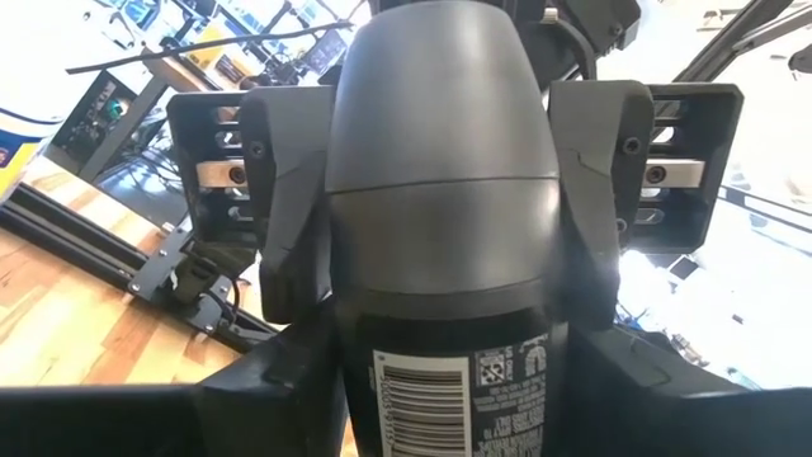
Operator: Which way, and how far, should the hand shift sideways to be centered on the dark grey deodorant stick @ [443, 217]? Answer in a sentence.
Robot: The lateral move that lines the hand up with the dark grey deodorant stick @ [443, 217] is 5 mm to the left.
